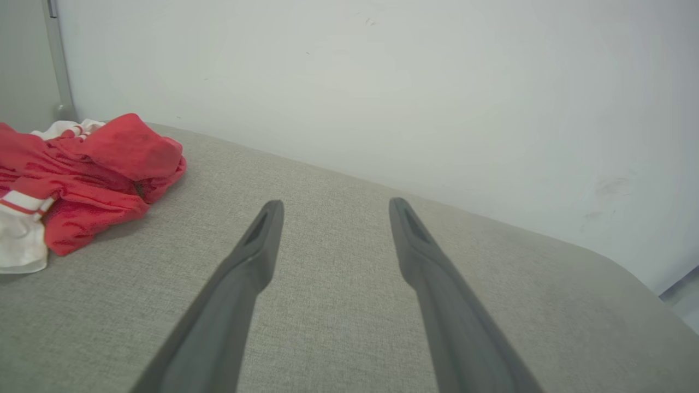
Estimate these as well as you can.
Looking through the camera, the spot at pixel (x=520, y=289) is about 34 cm away.
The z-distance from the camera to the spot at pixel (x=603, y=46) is 51 cm.
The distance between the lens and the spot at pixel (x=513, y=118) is 59 cm.
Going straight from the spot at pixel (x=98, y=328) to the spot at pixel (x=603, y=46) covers 87 cm.
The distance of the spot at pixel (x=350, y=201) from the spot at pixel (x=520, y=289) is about 26 cm.
